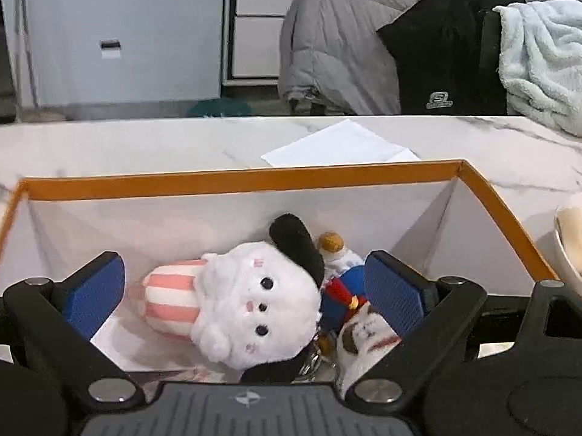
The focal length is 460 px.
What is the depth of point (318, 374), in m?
0.259
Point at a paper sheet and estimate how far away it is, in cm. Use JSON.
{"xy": [345, 142], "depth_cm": 52.2}
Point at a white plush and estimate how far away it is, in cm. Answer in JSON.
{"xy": [231, 290], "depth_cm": 25.0}
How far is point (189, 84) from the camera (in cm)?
196.5
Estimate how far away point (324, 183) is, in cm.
28.3
